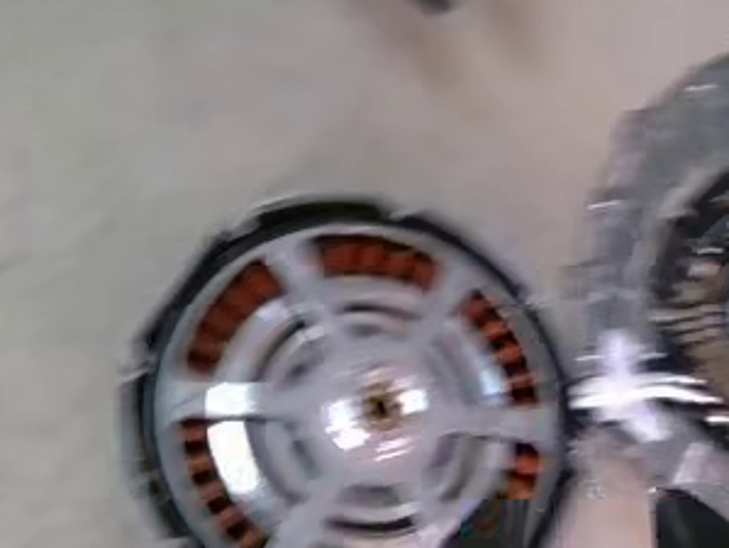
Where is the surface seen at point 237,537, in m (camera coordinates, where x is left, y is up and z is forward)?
(0.023, -0.048, 0.175)

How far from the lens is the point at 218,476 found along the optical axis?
17.8 centimetres

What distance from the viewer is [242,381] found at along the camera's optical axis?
186mm

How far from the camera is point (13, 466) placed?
0.188m

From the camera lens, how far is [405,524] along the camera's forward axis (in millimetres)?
180

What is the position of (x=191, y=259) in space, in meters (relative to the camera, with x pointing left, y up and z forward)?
(0.036, 0.003, 0.213)

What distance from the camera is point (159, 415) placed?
0.179m

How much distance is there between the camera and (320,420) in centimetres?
18.7

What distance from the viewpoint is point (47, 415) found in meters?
0.193

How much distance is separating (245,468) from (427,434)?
0.118 ft

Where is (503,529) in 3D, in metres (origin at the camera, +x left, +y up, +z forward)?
(-0.013, -0.024, 0.089)

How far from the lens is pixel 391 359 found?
0.640 ft

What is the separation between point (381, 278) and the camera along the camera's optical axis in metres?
0.199
